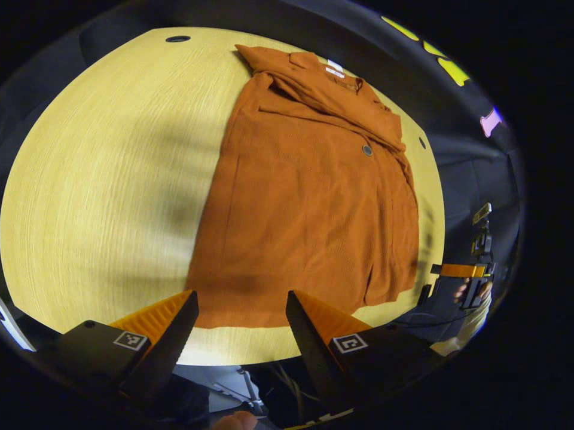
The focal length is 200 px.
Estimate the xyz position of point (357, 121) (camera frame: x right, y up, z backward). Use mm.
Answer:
(136, 188, -291)

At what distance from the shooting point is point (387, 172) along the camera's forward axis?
13.19 inches

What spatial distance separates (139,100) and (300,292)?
31.6cm

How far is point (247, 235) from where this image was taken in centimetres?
18.9

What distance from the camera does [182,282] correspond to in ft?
0.52

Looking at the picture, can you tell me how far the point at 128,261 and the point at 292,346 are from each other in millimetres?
241

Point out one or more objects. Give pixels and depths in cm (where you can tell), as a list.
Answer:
- pale wood-grain tabletop (106, 197): 13.1 cm
- collar (313, 63)
- buttons (367, 151): 30.4 cm
- rust-orange button-front garment (310, 197): 23.1 cm

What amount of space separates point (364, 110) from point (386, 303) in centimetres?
44.0

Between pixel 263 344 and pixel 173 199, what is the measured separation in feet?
0.74

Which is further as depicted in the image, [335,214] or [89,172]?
[335,214]

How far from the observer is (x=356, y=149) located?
29.0cm

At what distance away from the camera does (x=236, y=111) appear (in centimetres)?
20.0

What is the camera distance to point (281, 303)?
0.651ft

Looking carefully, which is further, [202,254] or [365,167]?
[365,167]

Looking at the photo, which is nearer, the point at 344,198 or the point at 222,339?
the point at 222,339

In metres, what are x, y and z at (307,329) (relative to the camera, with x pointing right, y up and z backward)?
(0.016, -0.074, -0.092)

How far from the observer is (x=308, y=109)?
25.3cm

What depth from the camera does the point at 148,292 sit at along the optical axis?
0.14 meters
